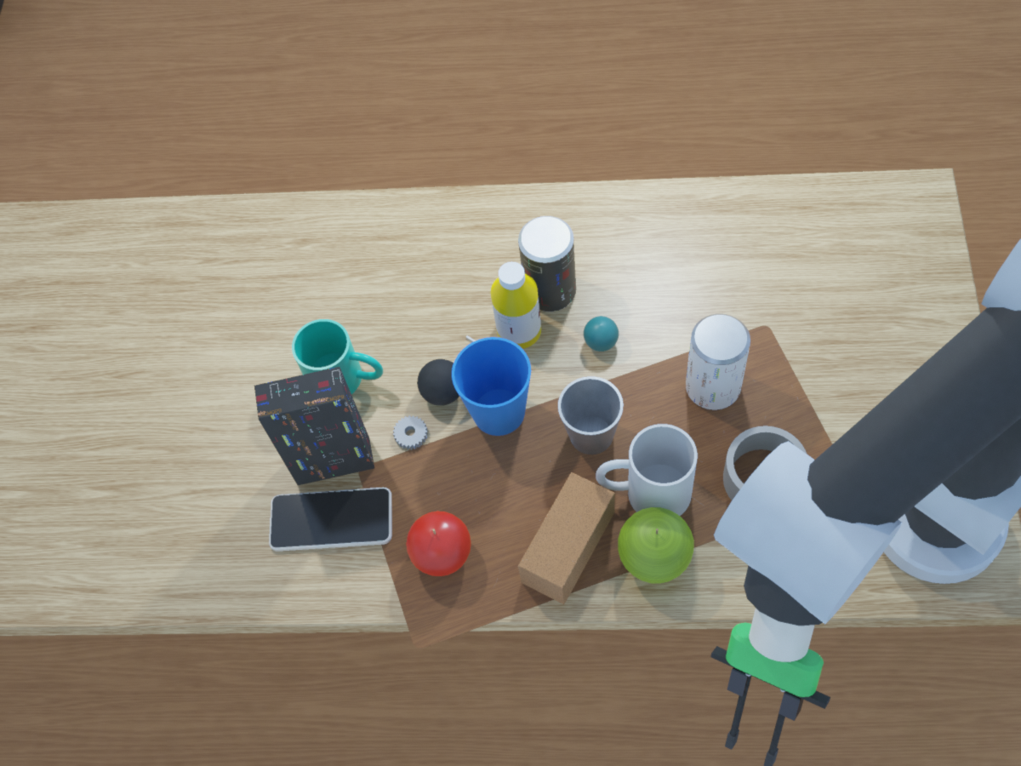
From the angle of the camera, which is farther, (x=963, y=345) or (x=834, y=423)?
(x=834, y=423)

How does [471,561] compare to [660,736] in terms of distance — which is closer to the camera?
[471,561]

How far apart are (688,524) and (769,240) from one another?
0.405 metres

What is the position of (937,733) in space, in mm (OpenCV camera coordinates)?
(679, 557, 1948)

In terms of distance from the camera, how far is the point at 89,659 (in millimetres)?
2108

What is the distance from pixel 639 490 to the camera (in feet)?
4.431

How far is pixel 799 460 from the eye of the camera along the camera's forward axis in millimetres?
1041

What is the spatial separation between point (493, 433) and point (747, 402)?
1.004 feet

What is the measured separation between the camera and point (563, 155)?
8.296 ft

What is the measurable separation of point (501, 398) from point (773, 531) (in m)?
0.537

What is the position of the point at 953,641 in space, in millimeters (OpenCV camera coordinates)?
(728, 424, 2013)

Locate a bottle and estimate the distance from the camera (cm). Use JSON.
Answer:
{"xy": [516, 305], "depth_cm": 143.8}

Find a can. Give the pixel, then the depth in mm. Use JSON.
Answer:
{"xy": [550, 260], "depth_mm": 1439}

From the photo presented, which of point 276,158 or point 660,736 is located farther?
point 276,158

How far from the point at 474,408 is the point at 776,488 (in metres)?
0.460

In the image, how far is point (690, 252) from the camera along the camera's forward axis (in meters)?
1.571

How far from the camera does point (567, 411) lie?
1430mm

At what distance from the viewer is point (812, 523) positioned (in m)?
1.004

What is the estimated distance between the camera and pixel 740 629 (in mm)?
1130
